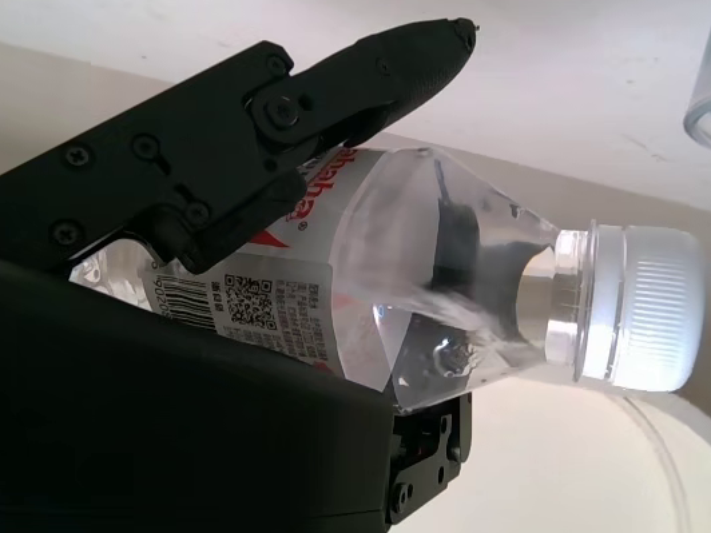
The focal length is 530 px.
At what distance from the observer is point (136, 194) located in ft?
0.24

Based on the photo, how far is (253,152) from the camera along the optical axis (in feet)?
0.27

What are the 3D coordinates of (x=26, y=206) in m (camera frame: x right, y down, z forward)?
(-0.042, -0.008, 0.067)

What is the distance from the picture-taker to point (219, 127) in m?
0.08

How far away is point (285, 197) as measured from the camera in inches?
3.45

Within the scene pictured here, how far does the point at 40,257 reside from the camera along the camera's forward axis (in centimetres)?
6.7

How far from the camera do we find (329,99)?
89 mm

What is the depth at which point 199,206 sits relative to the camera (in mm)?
78

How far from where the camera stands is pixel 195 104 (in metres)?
0.08

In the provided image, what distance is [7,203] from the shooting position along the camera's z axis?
6.6 centimetres

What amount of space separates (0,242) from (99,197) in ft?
0.04

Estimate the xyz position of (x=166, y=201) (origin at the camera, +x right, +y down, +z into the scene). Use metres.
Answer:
(-0.027, -0.009, 0.076)

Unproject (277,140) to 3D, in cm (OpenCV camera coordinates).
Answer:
(-1.2, -2.0, 8.3)
